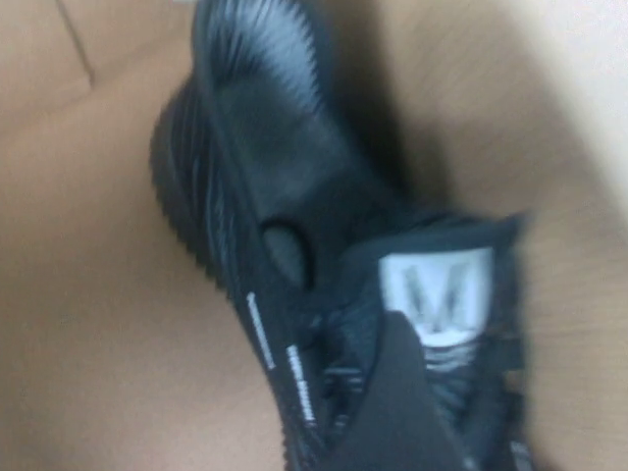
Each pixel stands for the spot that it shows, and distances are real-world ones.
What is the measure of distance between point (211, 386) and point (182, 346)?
24mm

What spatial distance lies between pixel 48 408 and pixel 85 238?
80 millimetres

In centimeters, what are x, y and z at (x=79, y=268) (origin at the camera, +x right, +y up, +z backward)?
(-11.1, -1.6, -29.4)

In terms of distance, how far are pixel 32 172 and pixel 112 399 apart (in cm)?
11.3

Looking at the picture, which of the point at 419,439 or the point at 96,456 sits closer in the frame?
the point at 419,439

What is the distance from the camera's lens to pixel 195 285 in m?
0.302

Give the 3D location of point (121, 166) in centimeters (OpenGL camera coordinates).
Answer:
(-9.4, 3.4, -30.5)

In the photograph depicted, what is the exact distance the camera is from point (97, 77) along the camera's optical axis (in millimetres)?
281

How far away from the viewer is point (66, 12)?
230 mm

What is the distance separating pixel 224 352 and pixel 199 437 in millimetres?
41

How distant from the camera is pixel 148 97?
1.016ft

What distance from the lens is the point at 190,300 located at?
30.1cm

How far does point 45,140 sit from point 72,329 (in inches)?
3.55

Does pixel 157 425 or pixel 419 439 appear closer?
pixel 419 439

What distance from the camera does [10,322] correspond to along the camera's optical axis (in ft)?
0.934

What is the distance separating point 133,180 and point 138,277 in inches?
1.89

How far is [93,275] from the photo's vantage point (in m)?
0.295

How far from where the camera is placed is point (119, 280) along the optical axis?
29.7 cm

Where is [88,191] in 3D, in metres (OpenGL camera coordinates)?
(-0.109, 0.021, -0.301)

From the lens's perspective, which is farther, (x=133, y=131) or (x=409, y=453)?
(x=133, y=131)

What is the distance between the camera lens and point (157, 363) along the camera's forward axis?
0.293 m
